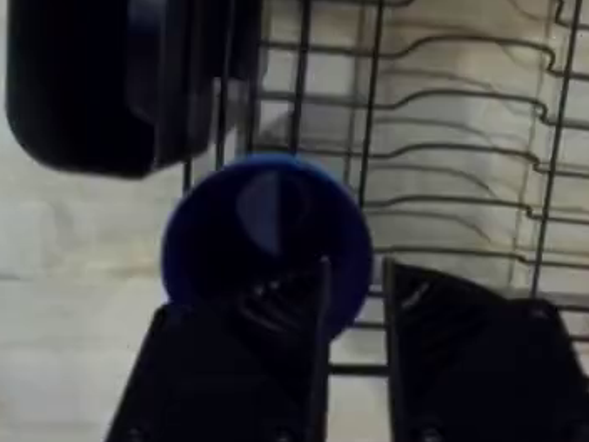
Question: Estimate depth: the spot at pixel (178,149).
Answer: Roughly 24.3 cm from the viewpoint.

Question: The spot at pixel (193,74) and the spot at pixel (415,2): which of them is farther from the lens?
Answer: The spot at pixel (415,2) lies farther out.

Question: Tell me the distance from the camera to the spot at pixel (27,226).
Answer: Approximately 36.2 cm.

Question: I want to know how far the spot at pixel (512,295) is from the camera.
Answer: Somewhere near 37.3 cm.

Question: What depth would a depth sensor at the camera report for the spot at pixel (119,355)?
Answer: Looks like 37.7 cm.

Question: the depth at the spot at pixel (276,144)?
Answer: That's 35.3 cm.

